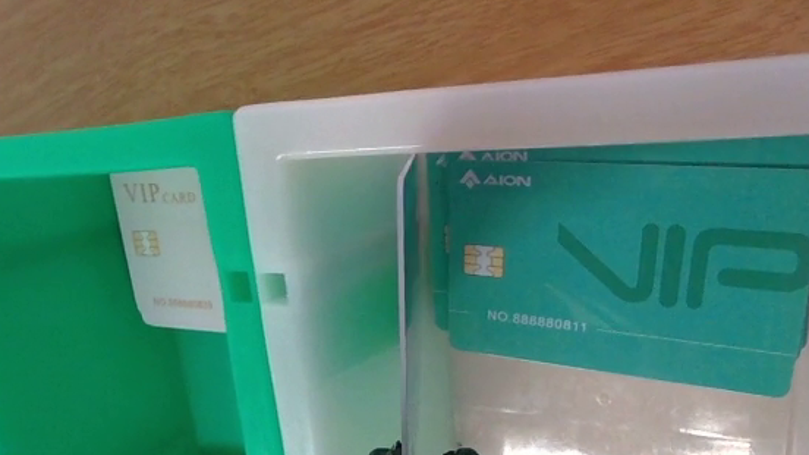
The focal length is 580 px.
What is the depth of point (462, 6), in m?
0.163
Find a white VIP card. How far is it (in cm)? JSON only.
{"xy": [161, 210], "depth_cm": 19.1}
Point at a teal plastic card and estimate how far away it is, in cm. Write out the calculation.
Pixel: (633, 269)
Edges: (633, 163), (641, 374)
Size in the image = √((641 - 633)² + (374 - 163)²) = 211 px
Actual size ≈ 5.3 cm
Depth = focal length × actual size / size in the image = 580 × 5.3 / 211 = 14.6 cm
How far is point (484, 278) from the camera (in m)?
0.157
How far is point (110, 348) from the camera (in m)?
0.210
